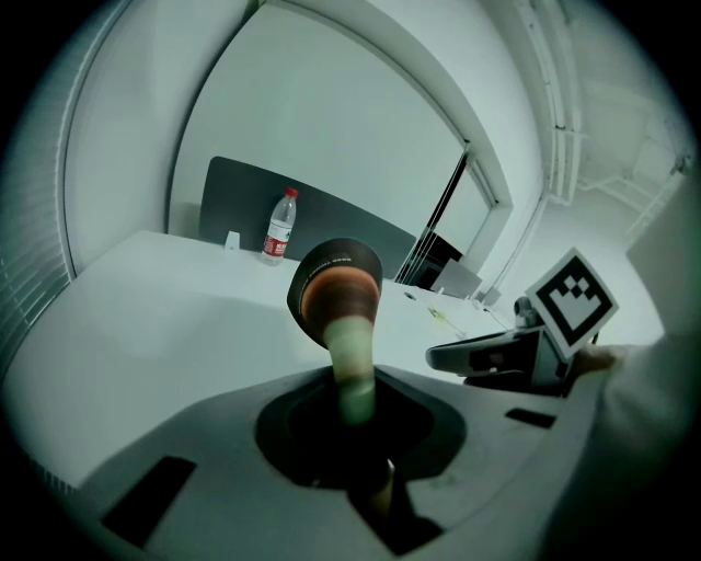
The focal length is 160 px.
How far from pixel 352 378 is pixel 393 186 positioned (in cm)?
85.8

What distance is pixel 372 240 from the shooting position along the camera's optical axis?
63.3 cm

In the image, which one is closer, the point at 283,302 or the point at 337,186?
the point at 283,302

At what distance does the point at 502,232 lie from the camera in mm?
1203

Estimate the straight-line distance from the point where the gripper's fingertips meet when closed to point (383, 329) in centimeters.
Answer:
35.7

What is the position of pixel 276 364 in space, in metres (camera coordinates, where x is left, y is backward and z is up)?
(0.120, -0.234, -0.132)

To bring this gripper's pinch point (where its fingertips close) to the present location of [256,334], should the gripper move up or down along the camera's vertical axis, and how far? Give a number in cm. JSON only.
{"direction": "down", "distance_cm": 4.0}

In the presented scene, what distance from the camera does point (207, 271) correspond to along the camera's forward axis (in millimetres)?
319

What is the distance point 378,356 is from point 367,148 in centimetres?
77.3

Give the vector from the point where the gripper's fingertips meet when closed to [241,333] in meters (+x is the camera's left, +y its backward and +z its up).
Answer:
(0.198, -0.137, -0.036)

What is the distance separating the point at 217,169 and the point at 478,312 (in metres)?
1.73

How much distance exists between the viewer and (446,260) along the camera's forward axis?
4.818ft

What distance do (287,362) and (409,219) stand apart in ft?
2.98

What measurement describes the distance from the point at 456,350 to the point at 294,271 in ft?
1.55

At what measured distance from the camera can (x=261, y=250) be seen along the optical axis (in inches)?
19.38

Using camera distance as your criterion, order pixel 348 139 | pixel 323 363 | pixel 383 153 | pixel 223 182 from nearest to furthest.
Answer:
pixel 323 363 → pixel 223 182 → pixel 348 139 → pixel 383 153

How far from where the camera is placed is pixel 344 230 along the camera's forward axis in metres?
0.56

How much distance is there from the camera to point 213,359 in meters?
0.18

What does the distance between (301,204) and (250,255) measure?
224 mm

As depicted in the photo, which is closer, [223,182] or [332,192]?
[223,182]

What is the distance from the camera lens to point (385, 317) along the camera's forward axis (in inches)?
19.97

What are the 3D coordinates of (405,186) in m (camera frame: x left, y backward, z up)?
(-0.276, -0.757, 0.489)

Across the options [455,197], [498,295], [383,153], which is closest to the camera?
[383,153]

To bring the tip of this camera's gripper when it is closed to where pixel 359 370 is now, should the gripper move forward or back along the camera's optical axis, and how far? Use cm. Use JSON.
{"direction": "back", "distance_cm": 2.3}

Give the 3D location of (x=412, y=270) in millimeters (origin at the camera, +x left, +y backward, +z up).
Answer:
(-485, -1278, 94)

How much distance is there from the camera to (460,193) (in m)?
1.00

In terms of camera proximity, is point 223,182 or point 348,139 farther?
point 348,139
